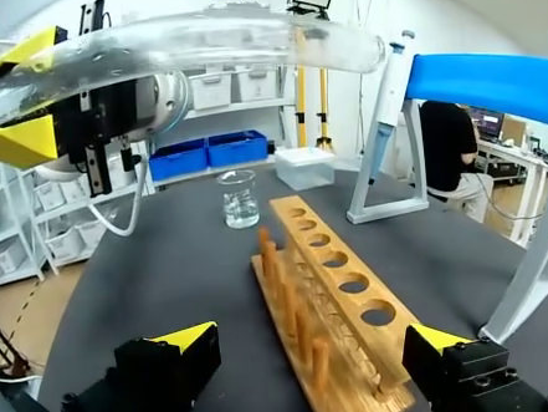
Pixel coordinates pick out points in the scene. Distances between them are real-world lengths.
<question>Distance between the point at x=218, y=101 and the point at x=291, y=156 please</question>
<answer>1264 millimeters.</answer>
<question>Estimate depth: the point at x=420, y=162.</question>
<answer>396 millimeters.</answer>
<question>How far apart, point to point, are the point at x=179, y=346 and the point at x=394, y=95?</question>
<answer>344 millimeters.</answer>
